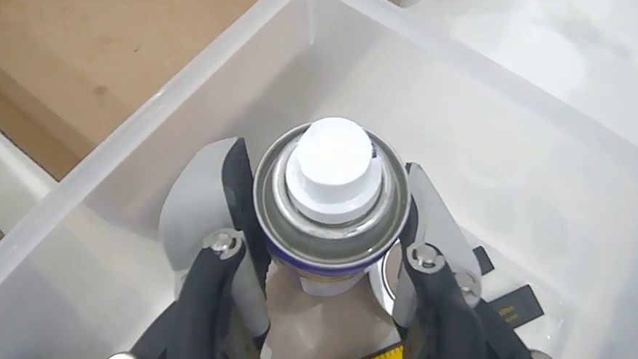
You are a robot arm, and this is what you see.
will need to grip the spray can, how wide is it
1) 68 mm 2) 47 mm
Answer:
2
